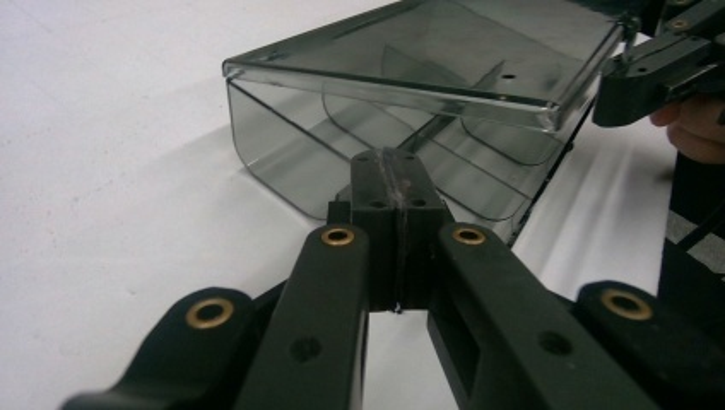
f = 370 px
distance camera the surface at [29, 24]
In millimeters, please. ~214 millimeters
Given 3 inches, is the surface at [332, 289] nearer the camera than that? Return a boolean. true
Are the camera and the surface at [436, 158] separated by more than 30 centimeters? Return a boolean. false
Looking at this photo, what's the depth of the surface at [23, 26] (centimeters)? ~21 centimeters
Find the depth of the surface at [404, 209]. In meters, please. ~0.09 meters
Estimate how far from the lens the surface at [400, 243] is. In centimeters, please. ~8 centimeters
